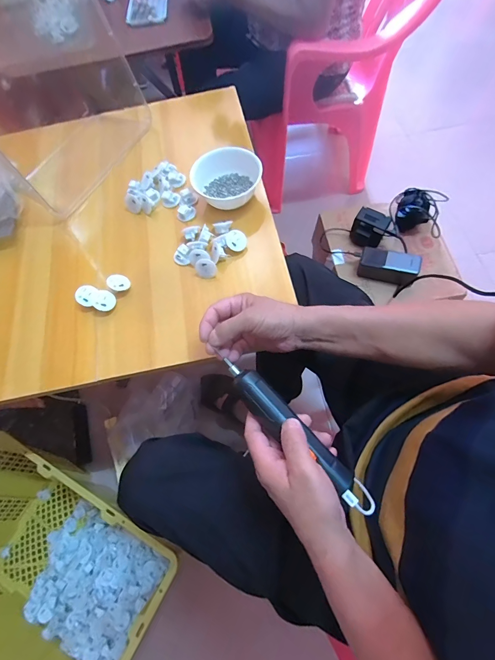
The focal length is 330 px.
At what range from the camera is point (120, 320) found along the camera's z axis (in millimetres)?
495

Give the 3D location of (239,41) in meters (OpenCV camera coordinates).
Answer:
(-0.021, -0.769, 0.887)

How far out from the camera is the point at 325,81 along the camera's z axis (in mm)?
848

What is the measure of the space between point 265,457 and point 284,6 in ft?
2.918

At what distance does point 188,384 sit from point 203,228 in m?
0.471

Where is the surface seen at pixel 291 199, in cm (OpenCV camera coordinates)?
(17.3, -51.8, 132.1)

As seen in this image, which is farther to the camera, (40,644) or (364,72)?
(364,72)

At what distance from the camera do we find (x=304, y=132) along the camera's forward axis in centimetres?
123.0

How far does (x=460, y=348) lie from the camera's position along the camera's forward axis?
1.206ft

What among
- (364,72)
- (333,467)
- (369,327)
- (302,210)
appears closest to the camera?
(333,467)

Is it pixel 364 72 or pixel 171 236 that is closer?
pixel 171 236

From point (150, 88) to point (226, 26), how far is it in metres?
0.444

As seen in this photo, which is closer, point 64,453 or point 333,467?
point 333,467

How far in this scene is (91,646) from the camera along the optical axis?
681mm

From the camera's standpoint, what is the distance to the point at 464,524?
27.5cm

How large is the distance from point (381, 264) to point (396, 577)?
60.8cm

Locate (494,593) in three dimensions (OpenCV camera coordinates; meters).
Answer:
(0.172, 0.183, 0.232)

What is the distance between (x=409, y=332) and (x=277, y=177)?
0.871 m

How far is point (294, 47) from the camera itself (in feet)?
2.383

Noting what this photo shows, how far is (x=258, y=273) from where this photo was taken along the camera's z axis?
517 mm

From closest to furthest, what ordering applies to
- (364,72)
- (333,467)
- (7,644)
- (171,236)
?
(333,467)
(171,236)
(7,644)
(364,72)

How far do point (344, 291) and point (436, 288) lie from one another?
1.171 ft

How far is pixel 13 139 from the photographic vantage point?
679mm
